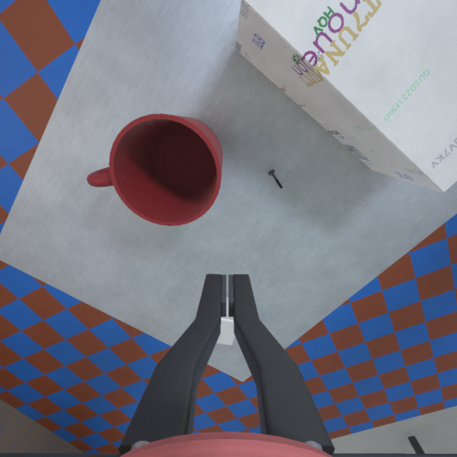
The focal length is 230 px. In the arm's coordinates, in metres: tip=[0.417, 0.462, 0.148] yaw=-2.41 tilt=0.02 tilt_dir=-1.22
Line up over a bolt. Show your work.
Bolt: pixel (274, 177)
Spot straight below the gripper: (226, 197)
Error right in the picture ≈ 0.052 m
Error up in the picture ≈ 0.025 m
Picture right, in the arm's axes = (cos(yaw), sin(yaw)) = (cos(-2.41), sin(-2.41)) = (-0.744, -0.668)
Picture up, in the arm's axes = (-sin(yaw), cos(yaw)) = (0.668, -0.744)
Move = error right × picture right + error up × picture up = 0.052 × (-0.744, -0.668) + 0.025 × (0.668, -0.744) = (-0.022, -0.053) m
New position = tip + move = (0.417, 0.462) + (-0.022, -0.053) = (0.395, 0.409) m
Length of the move = √((-0.022)² + (-0.053)²) = 0.057 m
Lined up to begin with (within 0.02 m)? 0.057 ≥ 0.02, so no
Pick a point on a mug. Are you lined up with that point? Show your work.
Mug: pixel (164, 168)
Spot straight below the gripper: (226, 197)
Error right in the picture ≈ -0.066 m
Error up in the picture ≈ 0.034 m
Picture right, in the arm's axes = (cos(yaw), sin(yaw)) = (cos(-2.41), sin(-2.41)) = (-0.744, -0.668)
Picture up, in the arm's axes = (-sin(yaw), cos(yaw)) = (0.668, -0.744)
Move = error right × picture right + error up × picture up = -0.066 × (-0.744, -0.668) + 0.034 × (0.668, -0.744) = (0.072, 0.019) m
New position = tip + move = (0.417, 0.462) + (0.072, 0.019) = (0.489, 0.481) m
Length of the move = √(0.072² + 0.019²) = 0.074 m
Lined up (within 0.02 m)? 0.074 ≥ 0.02, so no
